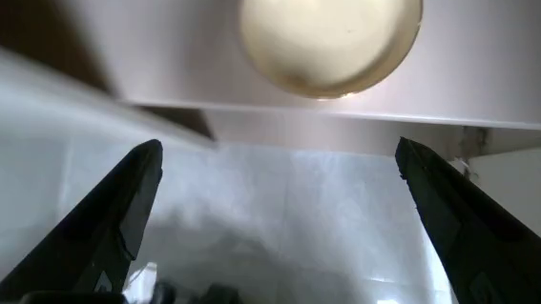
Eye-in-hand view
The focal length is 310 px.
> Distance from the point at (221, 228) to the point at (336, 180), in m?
0.266 metres
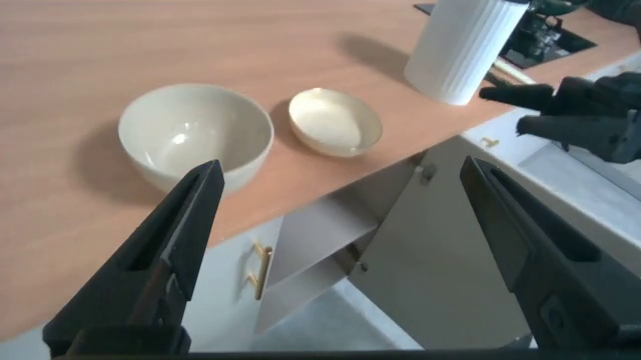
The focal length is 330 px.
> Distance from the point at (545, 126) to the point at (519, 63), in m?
0.728 metres
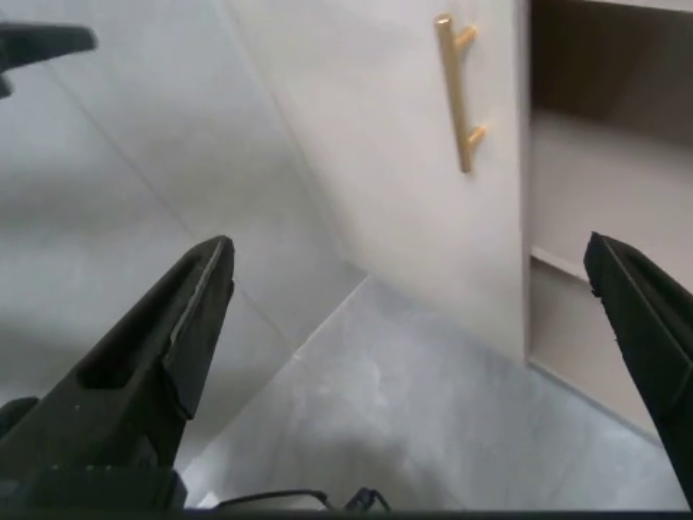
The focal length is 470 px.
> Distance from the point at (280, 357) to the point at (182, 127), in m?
0.536 metres
